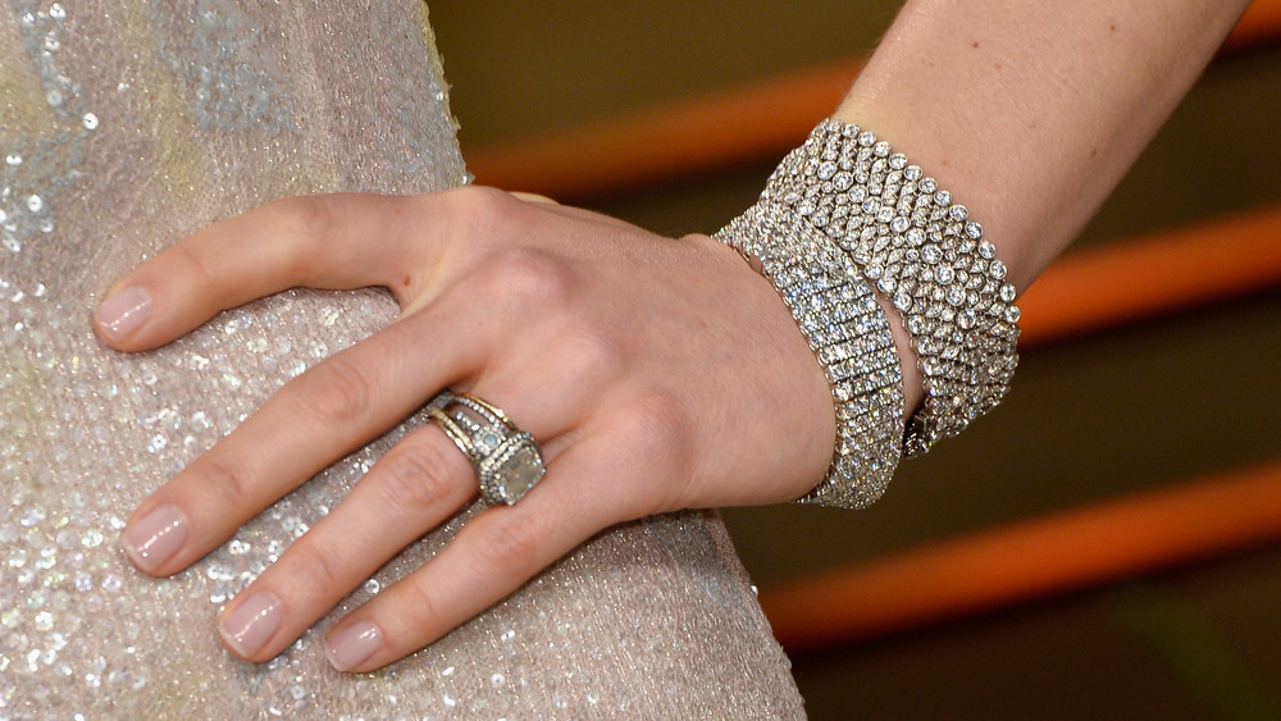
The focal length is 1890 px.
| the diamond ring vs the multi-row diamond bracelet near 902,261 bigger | The multi-row diamond bracelet |
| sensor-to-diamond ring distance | 0.38m |
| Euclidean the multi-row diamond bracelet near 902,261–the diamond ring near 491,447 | 0.12m |
